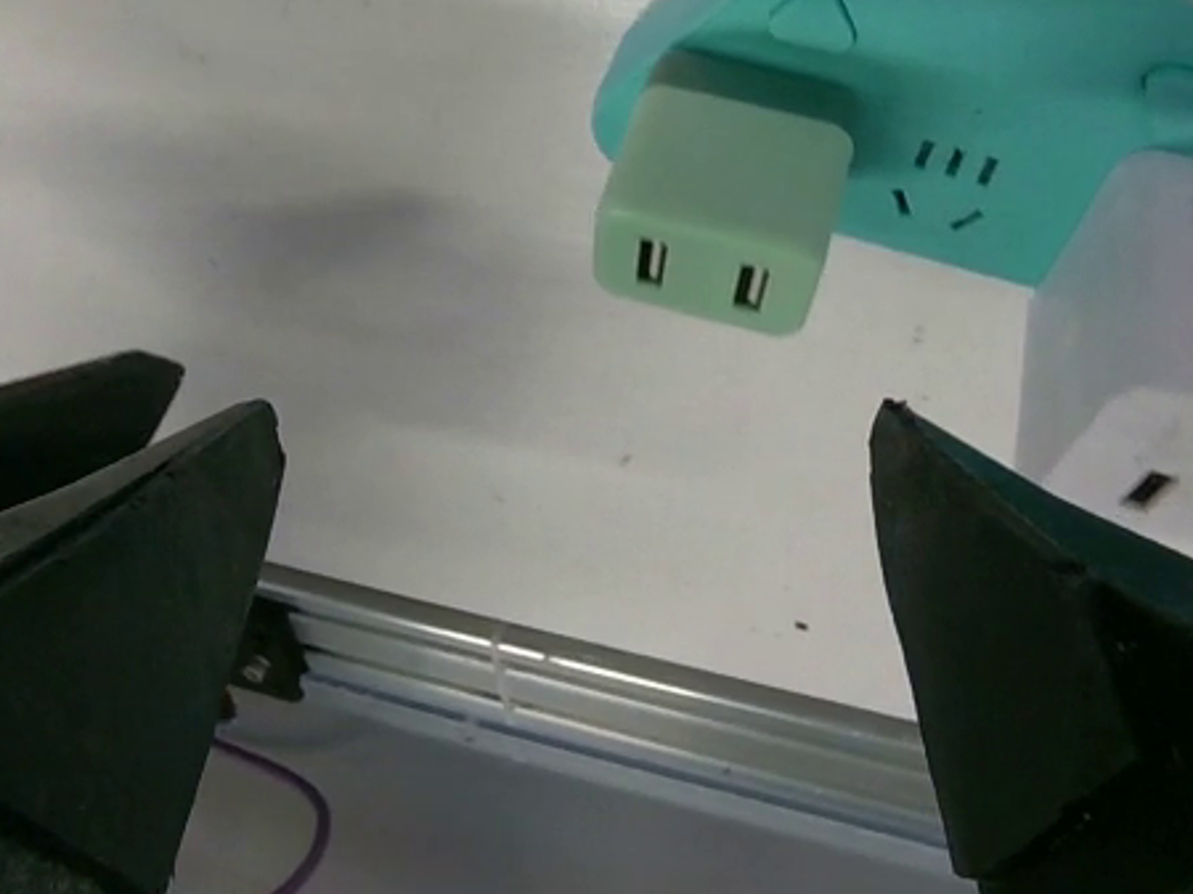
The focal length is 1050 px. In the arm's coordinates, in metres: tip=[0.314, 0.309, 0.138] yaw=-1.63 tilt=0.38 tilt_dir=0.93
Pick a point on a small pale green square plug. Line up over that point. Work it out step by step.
Small pale green square plug: at (725, 192)
Spot straight below the gripper: (658, 256)
Gap right in the image ≈ 0.009 m
Gap up in the image ≈ 0.011 m
Image right, in the arm's axes = (cos(yaw), sin(yaw)) = (cos(-1.63), sin(-1.63)) = (-0.059, -0.998)
Image up, in the arm's axes = (-sin(yaw), cos(yaw)) = (0.998, -0.059)
Move = gap right × image right + gap up × image up = 0.009 × (-0.059, -0.998) + 0.011 × (0.998, -0.059) = (0.010, -0.010) m
Target = tip + move = (0.314, 0.309) + (0.010, -0.010) = (0.324, 0.299) m
Length of the move = √(0.010² + (-0.010)²) = 0.014 m
Already lined up (within 0.02 m)? 0.014 < 0.02, so yes
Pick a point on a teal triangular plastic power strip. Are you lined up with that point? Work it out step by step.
Teal triangular plastic power strip: at (1006, 78)
Spot straight below the gripper: (658, 256)
Gap right in the image ≈ 0.052 m
Gap up in the image ≈ 0.023 m
Image right, in the arm's axes = (cos(yaw), sin(yaw)) = (cos(-1.63), sin(-1.63)) = (-0.059, -0.998)
Image up, in the arm's axes = (-sin(yaw), cos(yaw)) = (0.998, -0.059)
Move = gap right × image right + gap up × image up = 0.052 × (-0.059, -0.998) + 0.023 × (0.998, -0.059) = (0.020, -0.053) m
Target = tip + move = (0.314, 0.309) + (0.020, -0.053) = (0.334, 0.256) m
Length of the move = √(0.020² + (-0.053)²) = 0.057 m
Lined up (within 0.02 m)? 0.057 ≥ 0.02, so no
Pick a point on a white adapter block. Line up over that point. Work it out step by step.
White adapter block: at (1173, 423)
Spot straight below the gripper: (658, 256)
Gap right in the image ≈ 0.086 m
Gap up in the image ≈ -0.007 m
Image right, in the arm's axes = (cos(yaw), sin(yaw)) = (cos(-1.63), sin(-1.63)) = (-0.059, -0.998)
Image up, in the arm's axes = (-sin(yaw), cos(yaw)) = (0.998, -0.059)
Move = gap right × image right + gap up × image up = 0.086 × (-0.059, -0.998) + (-0.007) × (0.998, -0.059) = (-0.012, -0.085) m
Target = tip + move = (0.314, 0.309) + (-0.012, -0.085) = (0.302, 0.224) m
Length of the move = √((-0.012)² + (-0.085)²) = 0.086 m
Already lined up (within 0.02 m)? 0.086 ≥ 0.02, so no
